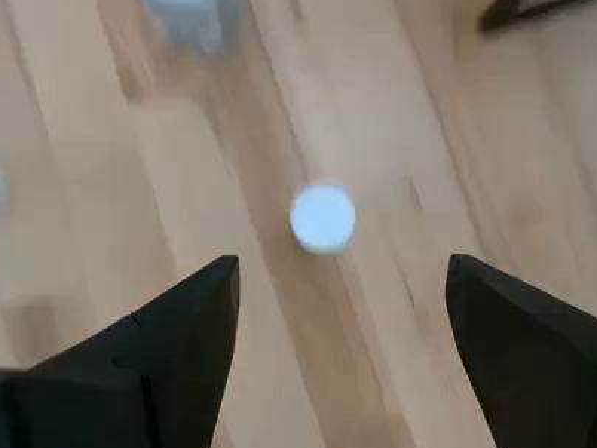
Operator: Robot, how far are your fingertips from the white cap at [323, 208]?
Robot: Something like 85 millimetres.
